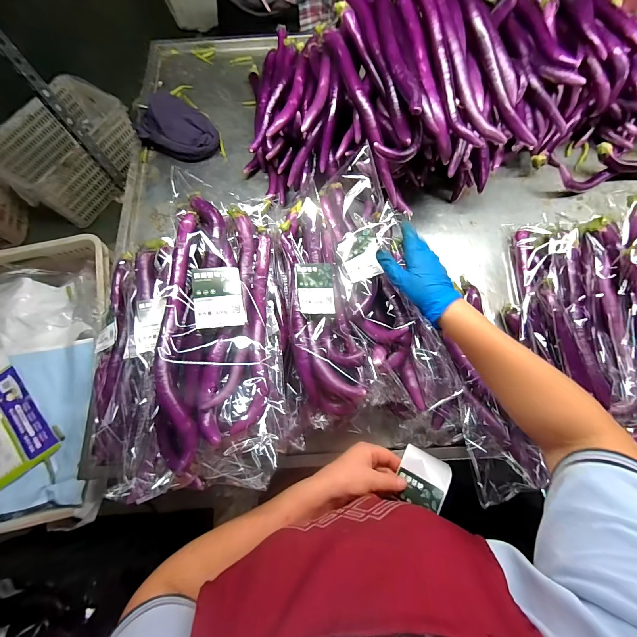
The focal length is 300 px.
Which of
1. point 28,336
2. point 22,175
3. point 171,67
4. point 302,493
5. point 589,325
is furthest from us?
point 22,175

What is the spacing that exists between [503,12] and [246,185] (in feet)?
1.97

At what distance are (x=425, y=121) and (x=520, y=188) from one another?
1.170 ft

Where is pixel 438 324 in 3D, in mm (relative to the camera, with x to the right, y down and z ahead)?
(153, 8, 388)

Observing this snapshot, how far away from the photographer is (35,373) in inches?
24.70

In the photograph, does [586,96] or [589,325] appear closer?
[589,325]

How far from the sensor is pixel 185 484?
0.34 m

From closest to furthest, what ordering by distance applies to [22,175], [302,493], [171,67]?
1. [302,493]
2. [171,67]
3. [22,175]

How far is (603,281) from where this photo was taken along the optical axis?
0.53 meters

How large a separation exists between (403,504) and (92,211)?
6.603ft

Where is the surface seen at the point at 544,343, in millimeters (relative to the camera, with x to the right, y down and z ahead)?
(378, 41, 509)

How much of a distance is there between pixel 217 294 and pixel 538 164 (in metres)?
0.74

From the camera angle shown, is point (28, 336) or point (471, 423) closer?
point (471, 423)

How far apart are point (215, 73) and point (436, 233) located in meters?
0.73

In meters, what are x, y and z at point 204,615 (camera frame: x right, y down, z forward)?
(-0.085, 0.224, 0.232)

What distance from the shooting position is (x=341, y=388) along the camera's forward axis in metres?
0.42

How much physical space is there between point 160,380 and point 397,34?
646mm

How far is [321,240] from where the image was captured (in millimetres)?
487

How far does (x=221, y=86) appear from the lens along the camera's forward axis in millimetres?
793

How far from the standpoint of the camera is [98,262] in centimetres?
69.8

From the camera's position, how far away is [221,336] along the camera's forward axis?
39.1 centimetres

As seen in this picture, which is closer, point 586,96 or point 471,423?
point 471,423

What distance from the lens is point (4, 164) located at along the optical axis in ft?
4.57
